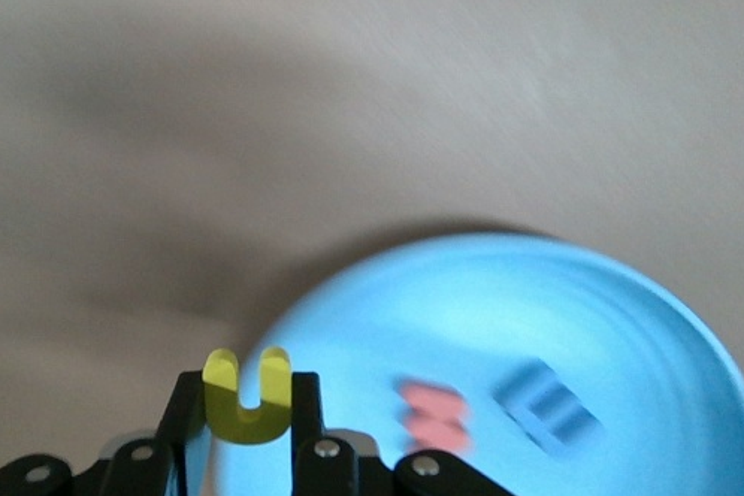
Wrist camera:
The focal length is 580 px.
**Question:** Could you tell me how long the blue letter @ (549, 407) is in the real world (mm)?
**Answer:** 36 millimeters.

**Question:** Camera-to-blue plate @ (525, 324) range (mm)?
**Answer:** 221 millimeters.

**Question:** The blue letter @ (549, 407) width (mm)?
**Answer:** 23 millimeters.

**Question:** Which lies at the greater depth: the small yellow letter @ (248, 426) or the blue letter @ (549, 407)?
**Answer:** The blue letter.

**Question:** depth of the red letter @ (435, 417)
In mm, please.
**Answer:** 226 millimeters.

